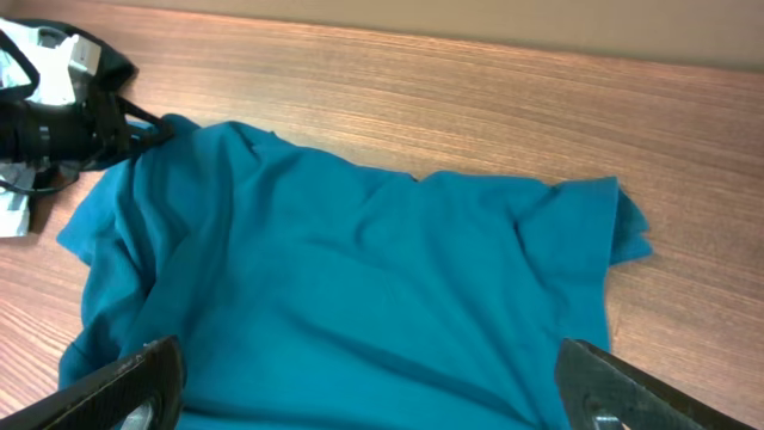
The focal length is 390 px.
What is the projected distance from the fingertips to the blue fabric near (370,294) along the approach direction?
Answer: 0.258 metres.
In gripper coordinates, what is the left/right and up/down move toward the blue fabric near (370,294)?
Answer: Left 0.009 metres, down 0.170 metres.
